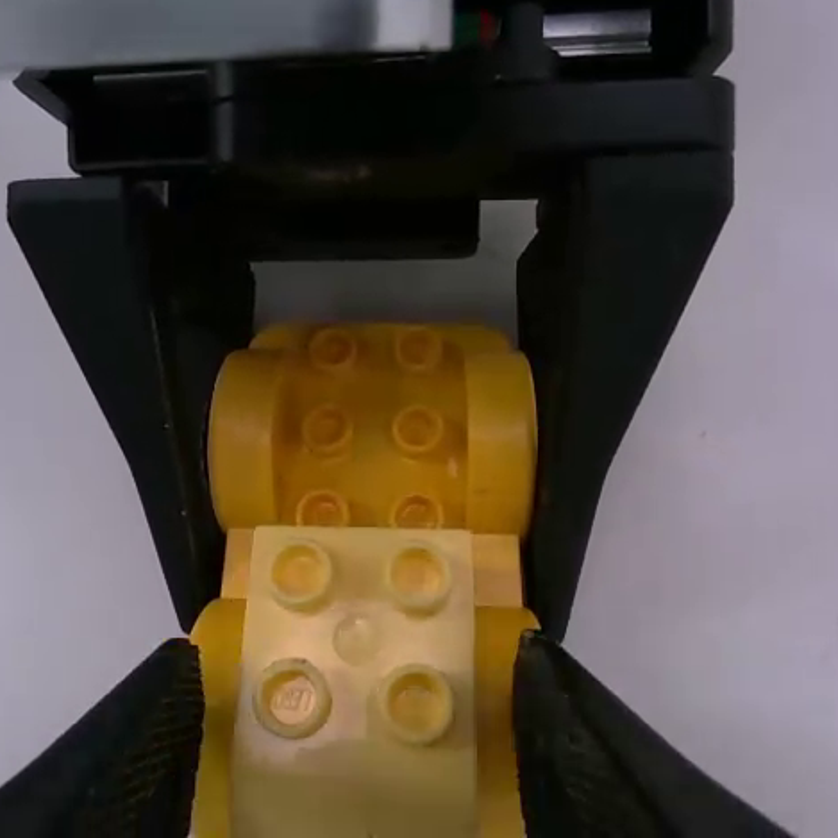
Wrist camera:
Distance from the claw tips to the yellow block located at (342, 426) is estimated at 4 cm.
